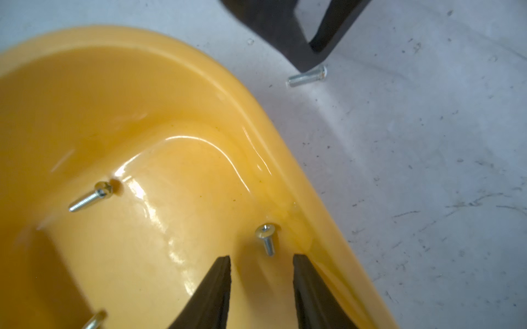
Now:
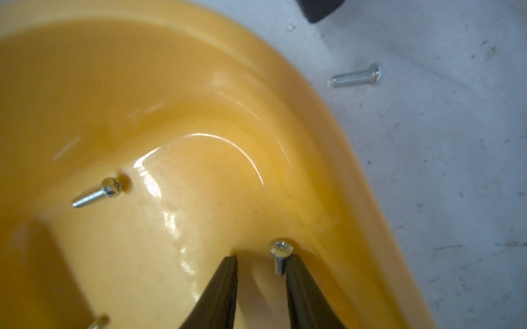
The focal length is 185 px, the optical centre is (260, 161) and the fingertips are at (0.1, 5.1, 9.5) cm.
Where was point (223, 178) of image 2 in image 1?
[202, 173]
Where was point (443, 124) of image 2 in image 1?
[387, 109]
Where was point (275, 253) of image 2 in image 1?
[262, 236]
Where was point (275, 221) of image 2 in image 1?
[252, 205]
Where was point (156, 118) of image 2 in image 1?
[139, 126]
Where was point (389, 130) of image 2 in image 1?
[341, 118]
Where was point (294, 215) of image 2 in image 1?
[268, 199]
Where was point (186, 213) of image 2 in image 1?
[172, 208]
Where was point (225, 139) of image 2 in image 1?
[202, 139]
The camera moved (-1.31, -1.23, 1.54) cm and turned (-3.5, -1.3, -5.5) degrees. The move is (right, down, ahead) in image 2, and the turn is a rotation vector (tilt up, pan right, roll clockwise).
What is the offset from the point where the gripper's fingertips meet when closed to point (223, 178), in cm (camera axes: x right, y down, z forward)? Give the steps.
Same point in image 1: (202, 173)
Lens distortion: small
Without the rotation = (202, 173) rotated by (3.5, 1.3, 5.5) degrees = (206, 156)
Shift in y = 156 - 178 = -22 px
Pixels from centre = 156 - 161 = -5 px
Depth = (focal length * move down - pixels from centre * move ahead) / shift = (185 * (-1.23) - (-5) * 1.54) / (-22) = (-227.55 - (-7.7)) / (-22) = -219.85 / (-22) = 10.0 cm
Right of the camera = (x - centre x) * depth / focal length = (223 - 260) * 10.0 / 185 = -2.0 cm
Down from the camera = (y - centre y) * depth / focal length = (178 - 161) * 10.0 / 185 = 0.9 cm
From the fingertips = (right, down, depth) - fingertips = (-2.0, 0.9, 10.0) - (0.1, 5.1, 9.5) = (-2.1, -4.2, 0.5) cm
Between the fingers? no
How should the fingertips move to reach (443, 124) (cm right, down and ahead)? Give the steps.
Same point in image 1: (387, 109)
Lens distortion: small
Without the rotation = (387, 109) rotated by (3.5, 1.3, 5.5) degrees = (401, 109)
Shift in x = 401 - 443 = -42 px
Pixels from centre = 401 - 260 = 141 px
Depth = (focal length * move right - pixels from centre * move ahead) / shift = (185 * (-1.31) - 141 * 1.54) / (-42) = (-242.35 - 217.14) / (-42) = -459.49 / (-42) = 10.9 cm
Right of the camera = (x - centre x) * depth / focal length = (443 - 260) * 10.9 / 185 = 10.8 cm
Down from the camera = (y - centre y) * depth / focal length = (124 - 161) * 10.9 / 185 = -2.2 cm
From the fingertips = (right, down, depth) - fingertips = (10.8, -2.2, 10.9) - (0.1, 5.1, 9.5) = (10.7, -7.3, 1.4) cm
Between the fingers? no
